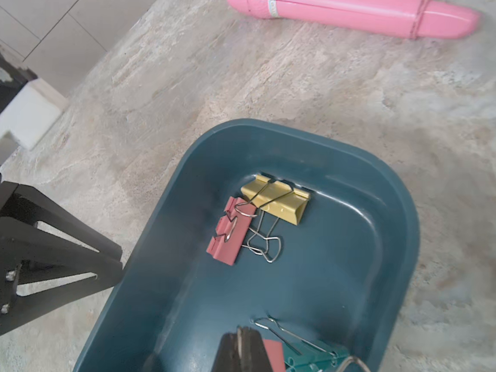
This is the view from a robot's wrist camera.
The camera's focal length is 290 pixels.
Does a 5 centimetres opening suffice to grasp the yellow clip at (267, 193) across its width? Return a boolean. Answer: true
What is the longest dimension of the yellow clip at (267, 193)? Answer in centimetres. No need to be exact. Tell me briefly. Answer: From one end to the other, the yellow clip at (267, 193) is roughly 5 centimetres.
